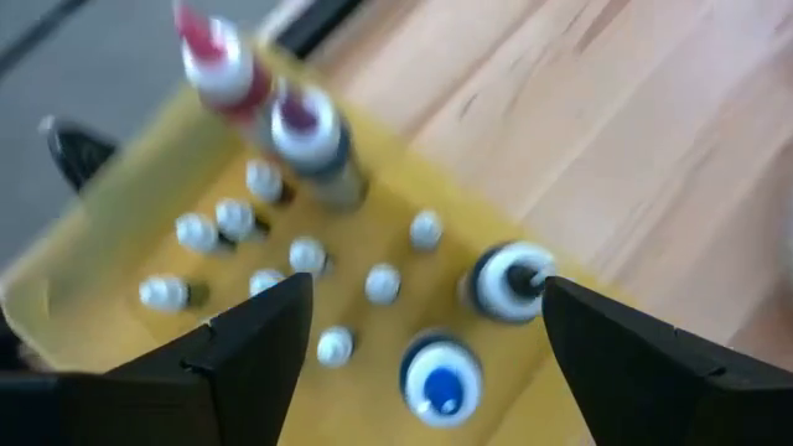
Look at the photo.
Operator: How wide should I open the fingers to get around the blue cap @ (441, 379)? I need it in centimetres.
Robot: about 1.5 centimetres
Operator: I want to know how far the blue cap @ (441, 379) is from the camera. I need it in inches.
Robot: about 5.7 inches
